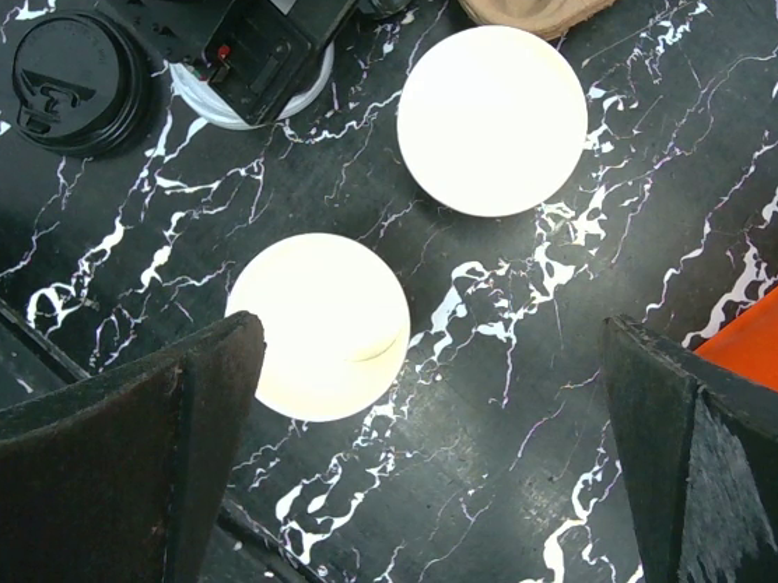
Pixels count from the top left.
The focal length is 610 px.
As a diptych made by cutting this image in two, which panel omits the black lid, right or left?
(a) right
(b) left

(a)

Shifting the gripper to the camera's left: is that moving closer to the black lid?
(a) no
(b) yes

(b)

